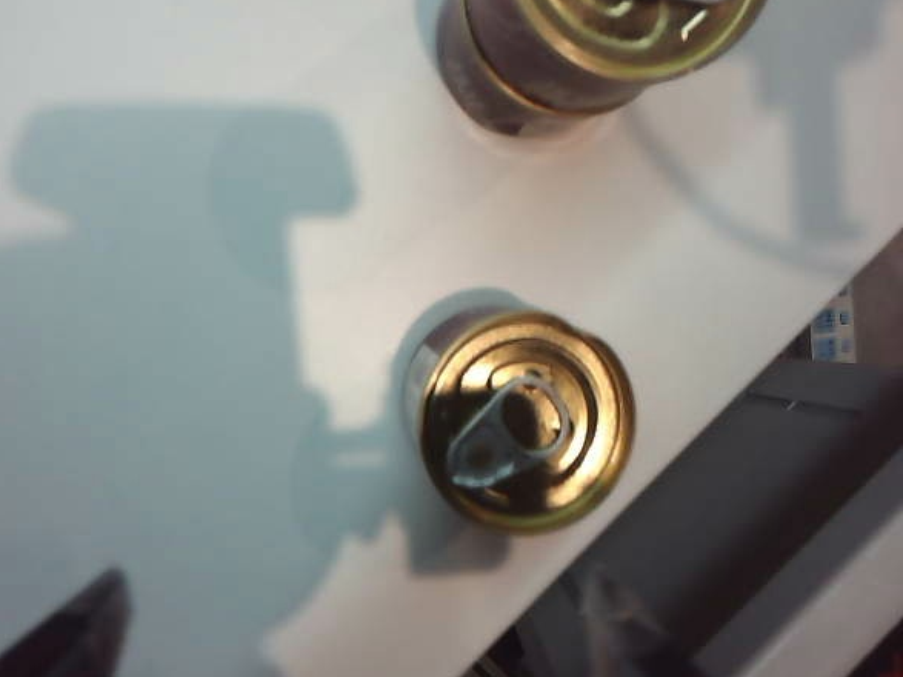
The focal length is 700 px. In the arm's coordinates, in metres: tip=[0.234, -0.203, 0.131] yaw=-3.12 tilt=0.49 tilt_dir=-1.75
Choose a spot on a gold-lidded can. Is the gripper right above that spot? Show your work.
Gold-lidded can: at (519, 402)
Going straight down, the gripper lands at: (349, 438)
Offset right in the image ≈ 0.040 m
Offset up in the image ≈ 0.016 m
Image right, in the arm's axes = (cos(yaw), sin(yaw)) = (cos(-3.12), sin(-3.12)) = (-1.000, -0.022)
Image up, in the arm's axes = (-sin(yaw), cos(yaw)) = (0.022, -1.000)
Move = offset right × image right + offset up × image up = 0.040 × (-1.000, -0.022) + 0.016 × (0.022, -1.000) = (-0.040, -0.017) m
New position = tip + move = (0.234, -0.203) + (-0.040, -0.017) = (0.194, -0.220) m
Length of the move = √((-0.040)² + (-0.017)²) = 0.043 m
Lined up (within 0.02 m)? 0.043 ≥ 0.02, so no
